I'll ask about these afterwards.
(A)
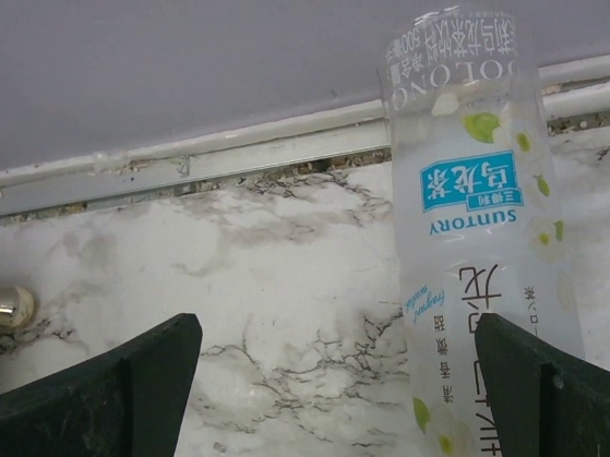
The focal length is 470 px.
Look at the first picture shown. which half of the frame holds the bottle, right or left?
Right

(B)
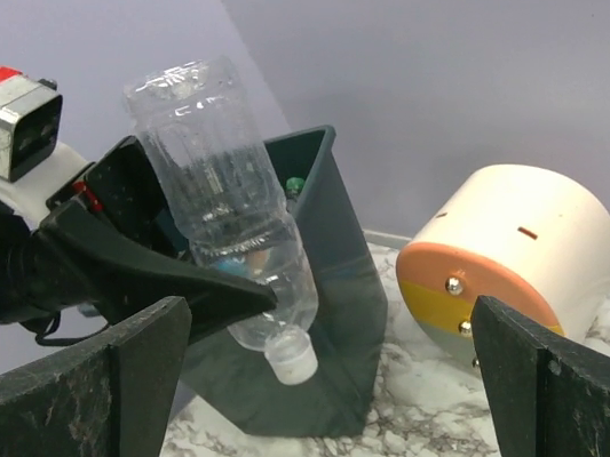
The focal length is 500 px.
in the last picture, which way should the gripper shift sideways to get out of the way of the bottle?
Right

